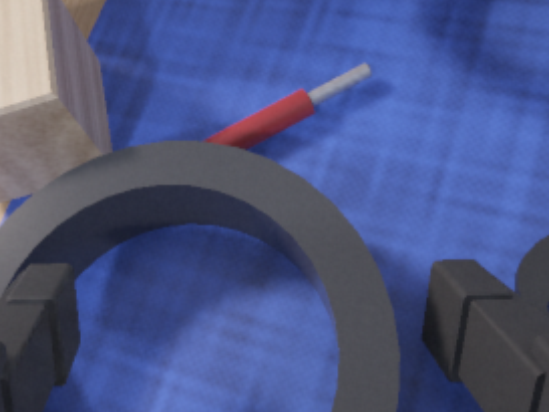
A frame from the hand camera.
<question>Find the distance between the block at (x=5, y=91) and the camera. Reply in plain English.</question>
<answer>From where the picture was taken, the block at (x=5, y=91) is about 13.6 cm away.</answer>
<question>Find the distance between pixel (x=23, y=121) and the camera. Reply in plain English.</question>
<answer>From where the picture was taken, pixel (x=23, y=121) is about 13.8 cm away.</answer>
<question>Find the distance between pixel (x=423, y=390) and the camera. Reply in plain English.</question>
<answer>From where the picture was taken, pixel (x=423, y=390) is about 13.6 cm away.</answer>
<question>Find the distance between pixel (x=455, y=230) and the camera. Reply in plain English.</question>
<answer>From where the picture was taken, pixel (x=455, y=230) is about 15.0 cm away.</answer>
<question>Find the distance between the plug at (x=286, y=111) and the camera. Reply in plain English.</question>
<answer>From where the picture was taken, the plug at (x=286, y=111) is about 16.1 cm away.</answer>
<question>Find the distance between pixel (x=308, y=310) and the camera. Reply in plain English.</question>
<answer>From where the picture was taken, pixel (x=308, y=310) is about 14.6 cm away.</answer>
